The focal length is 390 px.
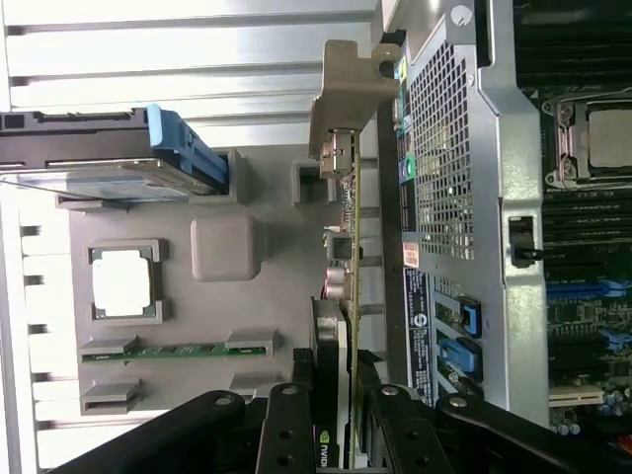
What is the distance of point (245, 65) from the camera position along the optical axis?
31.1 cm

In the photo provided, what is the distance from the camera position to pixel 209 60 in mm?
310

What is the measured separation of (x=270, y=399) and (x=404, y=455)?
38mm

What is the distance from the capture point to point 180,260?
308mm

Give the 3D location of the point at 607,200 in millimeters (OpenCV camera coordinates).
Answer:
(229, -32, 301)

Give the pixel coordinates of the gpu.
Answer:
(348, 247)

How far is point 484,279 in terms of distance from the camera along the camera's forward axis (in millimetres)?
168

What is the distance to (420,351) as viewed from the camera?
1.000ft

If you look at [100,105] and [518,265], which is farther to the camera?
[100,105]

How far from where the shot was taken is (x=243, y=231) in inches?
6.85

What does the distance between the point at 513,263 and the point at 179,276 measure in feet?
0.802

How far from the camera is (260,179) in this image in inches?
12.23

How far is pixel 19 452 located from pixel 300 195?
312mm

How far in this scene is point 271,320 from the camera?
12.34 inches

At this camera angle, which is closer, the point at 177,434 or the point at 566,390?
the point at 177,434

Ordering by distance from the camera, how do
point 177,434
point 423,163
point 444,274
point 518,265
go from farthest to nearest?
point 423,163 > point 444,274 > point 518,265 > point 177,434

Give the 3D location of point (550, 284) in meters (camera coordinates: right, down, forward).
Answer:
(0.185, 0.034, 0.303)

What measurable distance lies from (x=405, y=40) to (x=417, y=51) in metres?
0.031
